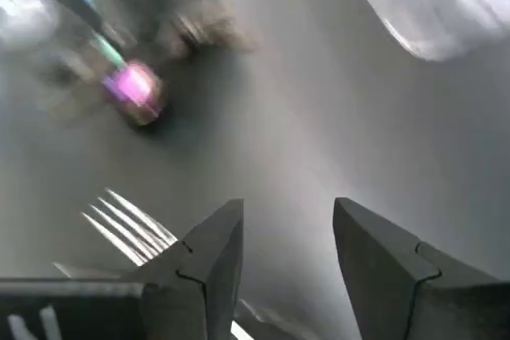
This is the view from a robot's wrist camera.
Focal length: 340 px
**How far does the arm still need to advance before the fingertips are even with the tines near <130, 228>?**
9.8 cm

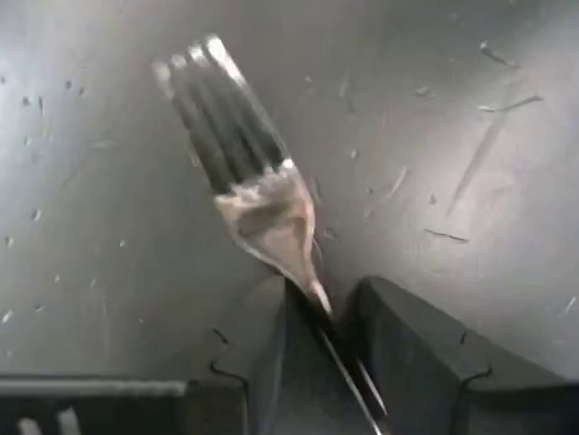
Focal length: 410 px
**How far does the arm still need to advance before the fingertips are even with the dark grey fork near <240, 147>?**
0.9 cm

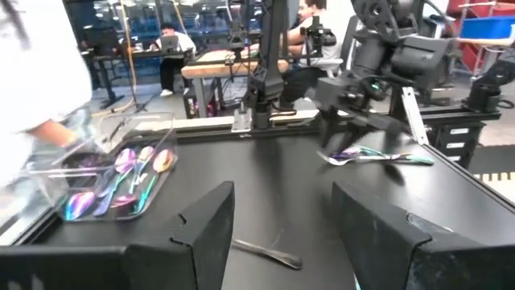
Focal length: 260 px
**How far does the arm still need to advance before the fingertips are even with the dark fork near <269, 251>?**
18.2 cm

